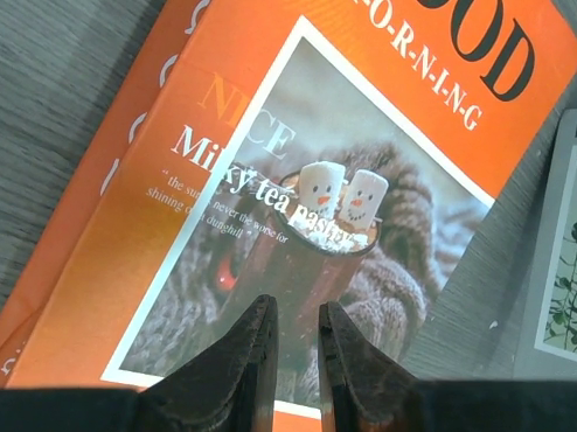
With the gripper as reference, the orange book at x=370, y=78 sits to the right.
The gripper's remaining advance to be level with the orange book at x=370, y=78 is 0.09 m.
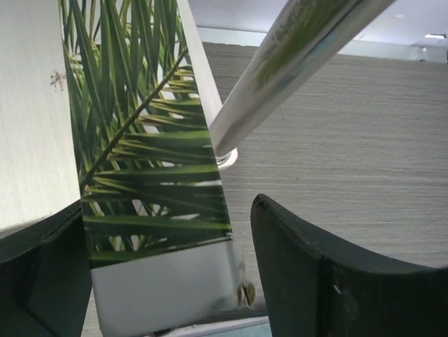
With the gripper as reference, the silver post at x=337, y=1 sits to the right.
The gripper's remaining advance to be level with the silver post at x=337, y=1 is 0.01 m.
